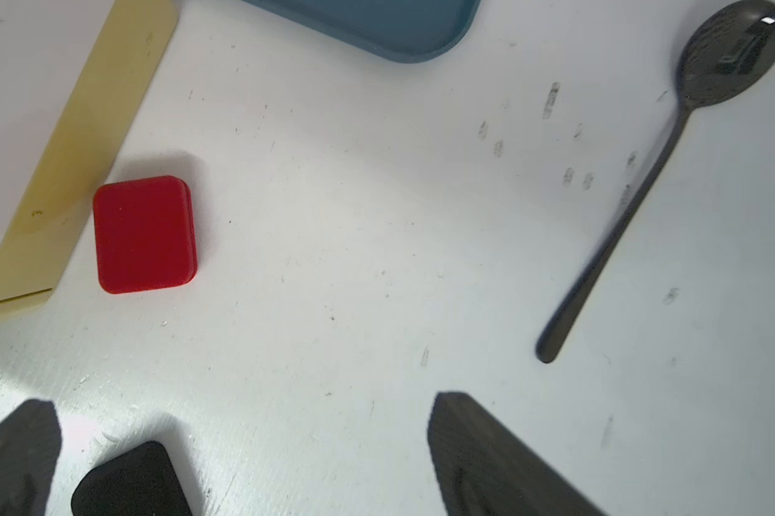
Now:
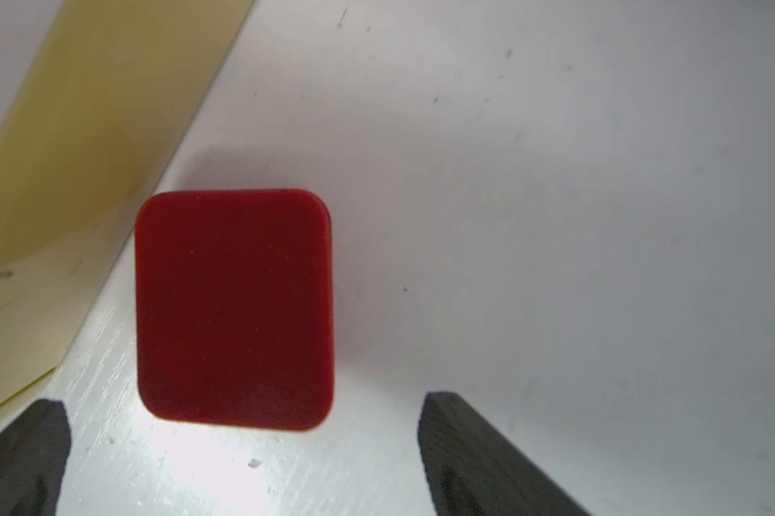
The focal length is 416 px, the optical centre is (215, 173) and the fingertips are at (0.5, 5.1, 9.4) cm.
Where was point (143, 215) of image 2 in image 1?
[96, 196]
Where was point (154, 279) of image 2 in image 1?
[101, 220]
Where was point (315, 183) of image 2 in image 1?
[179, 172]
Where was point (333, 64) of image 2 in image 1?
[187, 115]
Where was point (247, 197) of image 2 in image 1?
[141, 177]
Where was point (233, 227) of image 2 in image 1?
[136, 191]
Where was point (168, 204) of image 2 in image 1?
[109, 189]
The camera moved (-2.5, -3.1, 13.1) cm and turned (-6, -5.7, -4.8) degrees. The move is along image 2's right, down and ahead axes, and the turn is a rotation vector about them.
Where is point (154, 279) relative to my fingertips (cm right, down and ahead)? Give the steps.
In image 1: (101, 220)
Lens distortion: small
Without the rotation = (101, 220) rotated by (6, 5.7, 4.8) degrees = (143, 168)
Disparity in y = 168 - 279 = -111 px
Pixels from centre = 168 - 173 = -5 px
Depth = (focal length · move down - pixels from centre · move ahead) / disparity = (416 · (-3.1) - (-5) · 13.1) / (-111) = (-1289.6 - (-65.5)) / (-111) = -1224.1 / (-111) = 11.0 cm
Right of the camera ≈ -1.6 cm
Down from the camera ≈ 2.6 cm
Offset = (right, down, depth) - fingertips = (-1.6, 2.6, 11.0) - (0.5, 5.1, 9.4) = (-2.1, -2.5, 1.6) cm
Between the fingers? no
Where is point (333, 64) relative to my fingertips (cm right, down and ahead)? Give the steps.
In image 1: (187, 115)
Lens distortion: small
Without the rotation = (187, 115) rotated by (6, 5.7, 4.8) degrees = (235, 69)
Disparity in x = 235 - 333 = -98 px
Pixels from centre = 235 - 215 = 20 px
Depth = (focal length · move right - pixels from centre · move ahead) / disparity = (416 · (-2.5) - 20 · 13.1) / (-98) = (-1040 - 262) / (-98) = -1302 / (-98) = 13.3 cm
Right of the camera ≈ 3.8 cm
Down from the camera ≈ -3.3 cm
Offset = (right, down, depth) - fingertips = (3.8, -3.3, 13.3) - (0.5, 5.1, 9.4) = (3.3, -8.4, 3.9) cm
Between the fingers? no
